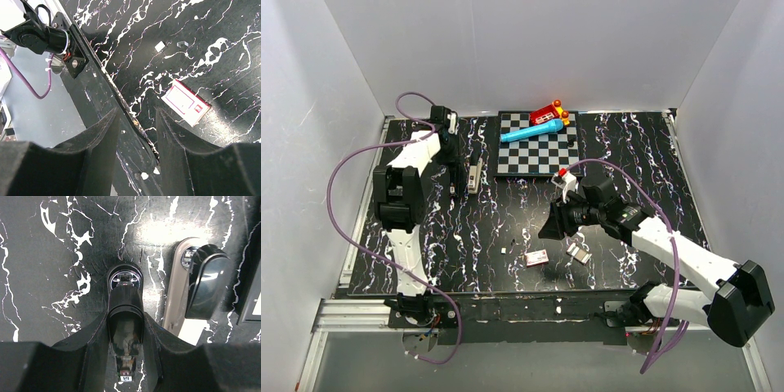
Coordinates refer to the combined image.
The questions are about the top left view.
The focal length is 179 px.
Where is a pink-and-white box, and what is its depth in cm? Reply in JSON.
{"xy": [186, 109], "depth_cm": 27.0}
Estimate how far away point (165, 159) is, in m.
0.096
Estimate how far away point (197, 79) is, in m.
0.273
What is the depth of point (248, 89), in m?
0.234
